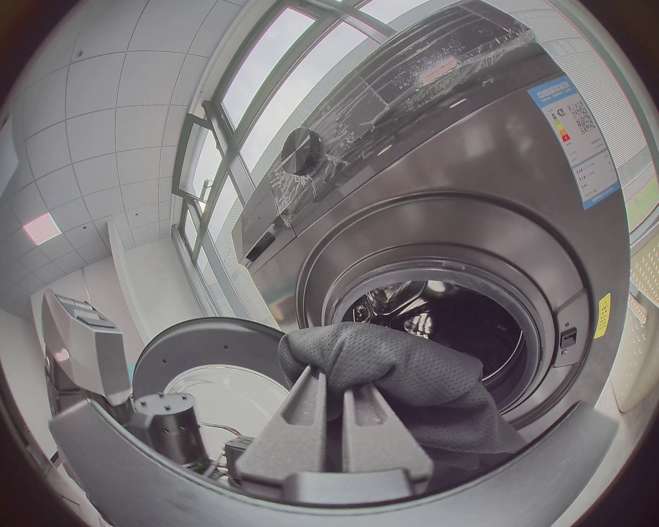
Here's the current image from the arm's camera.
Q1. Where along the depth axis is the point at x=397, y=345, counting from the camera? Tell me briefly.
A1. Close to 7.1 centimetres.

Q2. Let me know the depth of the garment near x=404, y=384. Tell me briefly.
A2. Close to 6.3 centimetres.

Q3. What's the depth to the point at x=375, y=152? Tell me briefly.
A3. Maybe 15.1 centimetres.

